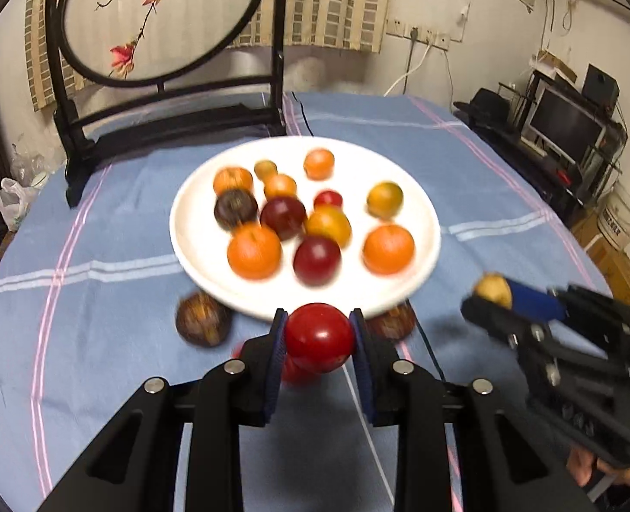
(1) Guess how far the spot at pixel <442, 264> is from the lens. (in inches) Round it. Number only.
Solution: 10
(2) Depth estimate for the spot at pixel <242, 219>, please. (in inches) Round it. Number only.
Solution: 9
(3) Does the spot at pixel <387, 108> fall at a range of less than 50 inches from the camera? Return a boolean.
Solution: true
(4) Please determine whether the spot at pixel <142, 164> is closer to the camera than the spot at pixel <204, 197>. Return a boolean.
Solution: false
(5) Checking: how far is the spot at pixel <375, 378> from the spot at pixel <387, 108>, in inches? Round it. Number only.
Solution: 24
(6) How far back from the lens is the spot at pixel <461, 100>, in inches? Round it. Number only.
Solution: 41
